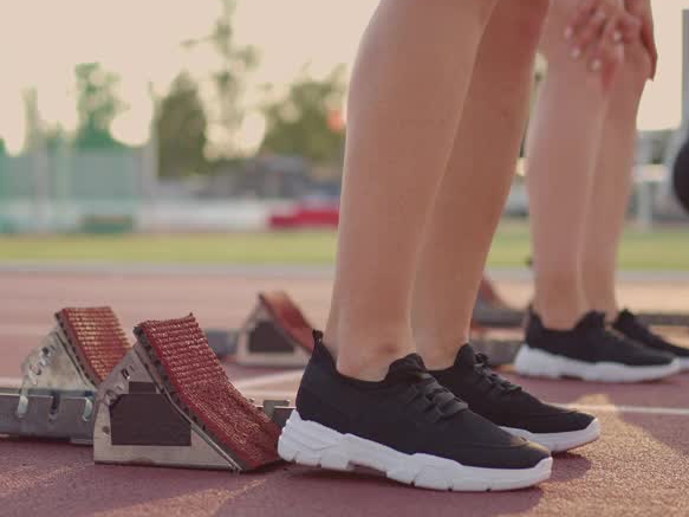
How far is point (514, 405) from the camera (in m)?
2.85
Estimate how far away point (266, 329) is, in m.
4.88
